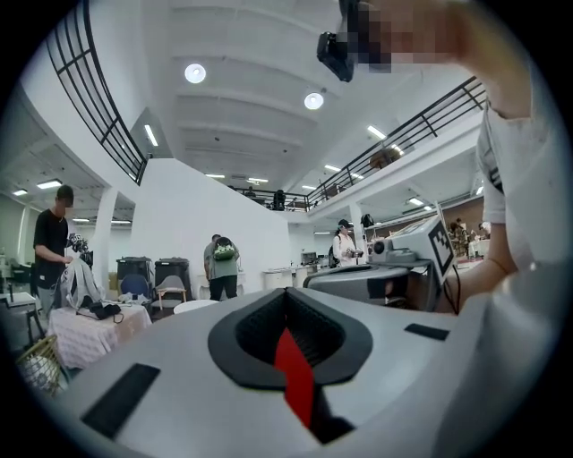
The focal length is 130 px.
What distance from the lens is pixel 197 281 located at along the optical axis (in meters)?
2.203

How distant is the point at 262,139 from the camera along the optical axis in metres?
4.277

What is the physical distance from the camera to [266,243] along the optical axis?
10.194 ft

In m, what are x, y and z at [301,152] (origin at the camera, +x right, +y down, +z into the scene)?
(0.612, -2.995, 4.923)

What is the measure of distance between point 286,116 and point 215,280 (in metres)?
4.670

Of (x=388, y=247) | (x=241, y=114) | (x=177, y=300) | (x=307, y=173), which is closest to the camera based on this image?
(x=388, y=247)

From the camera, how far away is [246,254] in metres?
2.801

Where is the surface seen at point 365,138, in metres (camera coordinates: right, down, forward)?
(2.885, -3.247, 3.924)

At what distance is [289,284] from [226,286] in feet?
5.066

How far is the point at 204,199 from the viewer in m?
2.661

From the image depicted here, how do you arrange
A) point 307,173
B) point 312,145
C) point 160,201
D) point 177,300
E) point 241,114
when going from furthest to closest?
point 307,173 > point 312,145 > point 241,114 > point 160,201 > point 177,300

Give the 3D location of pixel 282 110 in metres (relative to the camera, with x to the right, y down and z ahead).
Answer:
(-0.099, -3.489, 3.252)

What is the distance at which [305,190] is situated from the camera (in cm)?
676.8

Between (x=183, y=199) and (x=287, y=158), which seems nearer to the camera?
(x=183, y=199)

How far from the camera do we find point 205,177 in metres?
2.783

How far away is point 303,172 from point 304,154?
94.3 cm

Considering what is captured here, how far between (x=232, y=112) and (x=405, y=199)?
5877 millimetres

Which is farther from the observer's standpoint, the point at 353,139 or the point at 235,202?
the point at 353,139

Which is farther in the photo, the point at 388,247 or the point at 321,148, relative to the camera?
the point at 321,148

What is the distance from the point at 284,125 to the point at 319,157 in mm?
2010

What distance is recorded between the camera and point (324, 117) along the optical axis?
11.231 feet

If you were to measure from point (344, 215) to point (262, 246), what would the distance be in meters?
3.241

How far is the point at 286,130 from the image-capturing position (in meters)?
3.953
